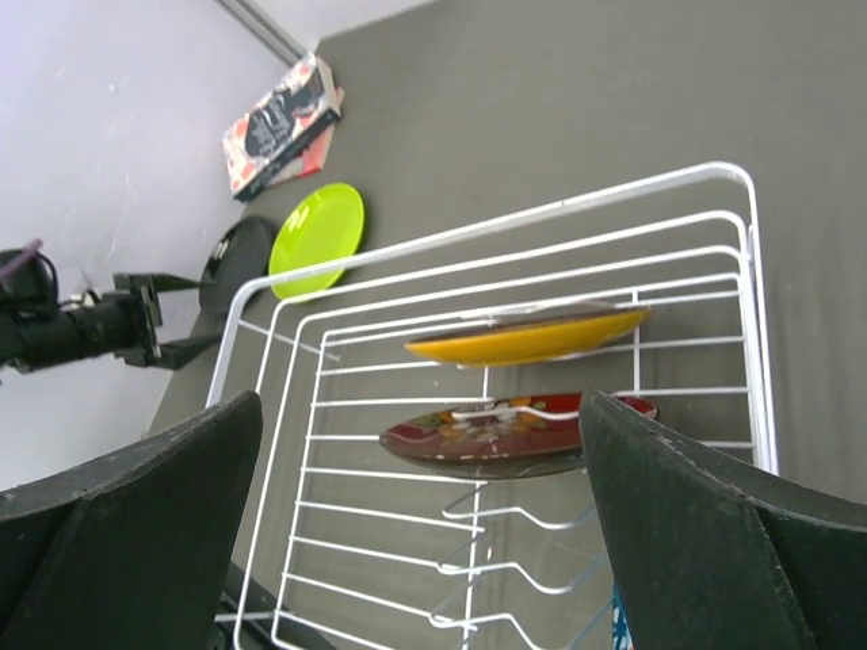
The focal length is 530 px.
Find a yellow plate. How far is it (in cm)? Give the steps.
Position in the image: (546, 339)
Edges: (423, 356), (635, 326)
Size in pixels = √((635 − 423)² + (356 − 326)²) = 214 px
Physical size ≈ 11.7 cm
Distance from the camera = focal length × physical size / size in pixels = 530 × 11.7 / 214 = 29.0 cm
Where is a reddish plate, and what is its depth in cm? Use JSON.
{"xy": [510, 432], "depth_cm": 28.3}
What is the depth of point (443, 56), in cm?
61.9
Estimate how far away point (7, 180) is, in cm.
63.3
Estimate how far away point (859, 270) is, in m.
0.303
